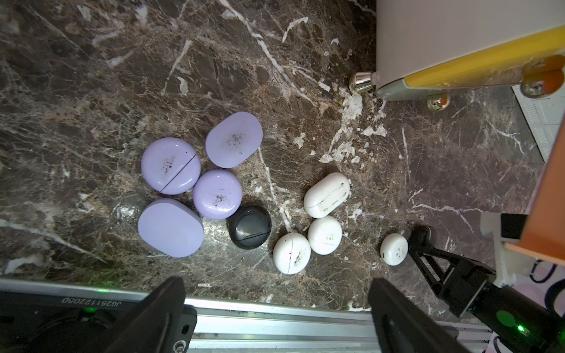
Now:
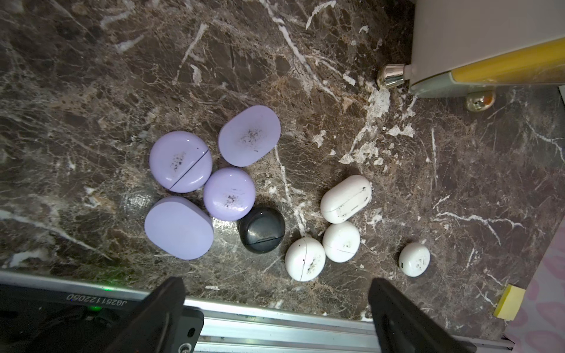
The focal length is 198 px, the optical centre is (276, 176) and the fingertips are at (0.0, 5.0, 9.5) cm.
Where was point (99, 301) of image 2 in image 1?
[94, 303]
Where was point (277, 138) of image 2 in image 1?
[260, 141]
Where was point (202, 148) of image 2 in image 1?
[190, 153]
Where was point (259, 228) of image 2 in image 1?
[247, 225]
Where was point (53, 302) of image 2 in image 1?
[49, 306]
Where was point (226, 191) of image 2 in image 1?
[214, 191]
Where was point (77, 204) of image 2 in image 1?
[71, 210]
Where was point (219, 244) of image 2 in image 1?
[210, 242]
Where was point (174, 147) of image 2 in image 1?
[164, 152]
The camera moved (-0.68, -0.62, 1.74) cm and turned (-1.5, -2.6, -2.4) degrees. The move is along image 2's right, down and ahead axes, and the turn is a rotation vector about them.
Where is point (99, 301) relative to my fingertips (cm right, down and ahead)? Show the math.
Match in image 1: (94, 303)
Lens distortion: small
Without the rotation = (94, 303) rotated by (1.5, 2.6, 2.4) degrees = (108, 284)
Shift in y = 284 - 301 = -17 px
Pixels from centre = 284 - 176 = 108 px
Depth = (focal length · move down - pixels from centre · move ahead) / shift = (198 · (-0.62) - 108 · 1.74) / (-17) = (-122.76 - 187.92) / (-17) = -310.68 / (-17) = 18.3 cm
Right of the camera ≈ -16.4 cm
Down from the camera ≈ 11.0 cm
Offset = (right, down, depth) - fingertips = (-16.4, 11.0, 18.3) - (0.0, 5.0, 9.5) = (-16.4, 6.0, 8.8) cm
If I closed now, would that point be between the fingertips? no
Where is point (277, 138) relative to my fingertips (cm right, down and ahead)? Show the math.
Match in image 1: (260, 141)
Lens distortion: small
Without the rotation = (260, 141) rotated by (1.5, 2.6, 2.4) degrees = (271, 135)
Shift in x = 271 - 277 = -6 px, too small to triangulate
Estimated depth ≈ 18.1 cm
Right of the camera ≈ 0.1 cm
Down from the camera ≈ -3.2 cm
Offset = (right, down, depth) - fingertips = (0.1, -3.2, 18.1) - (0.0, 5.0, 9.5) = (0.1, -8.2, 8.6) cm
If I closed now, would that point be between the fingertips? no
